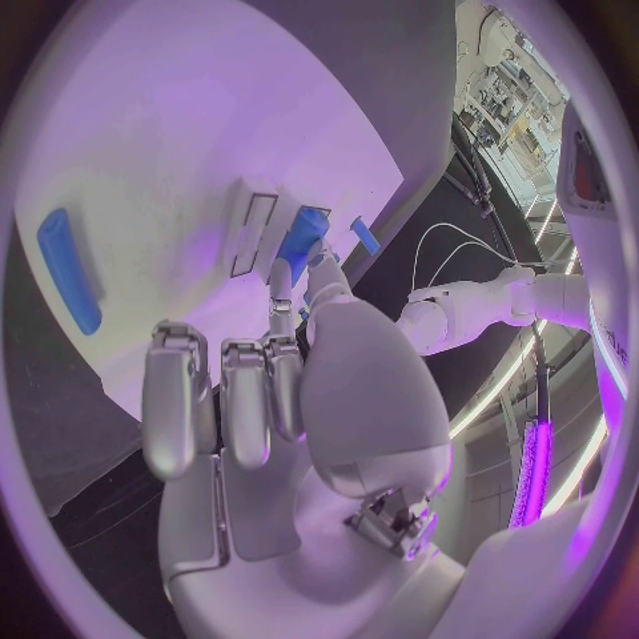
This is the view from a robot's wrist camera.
(1) What is the depth value of the spot at column 241, row 292, in centimetres?
Solution: 16.8
(2) Compare the depth of the spot at column 416, row 159 and the spot at column 181, row 254; which is closer to the camera?
Solution: spot at column 181, row 254
(3) what is distance of the spot at column 332, row 199 to the camera
(Unit: centimetres)
Solution: 16.0
(4) Find which of the spot at column 260, row 286 and the spot at column 300, row 141 lies farther from the camera.
Solution: spot at column 260, row 286
(5) From where this photo was taken, how far away is the spot at column 288, row 256, in centimetres?
Solution: 13.0
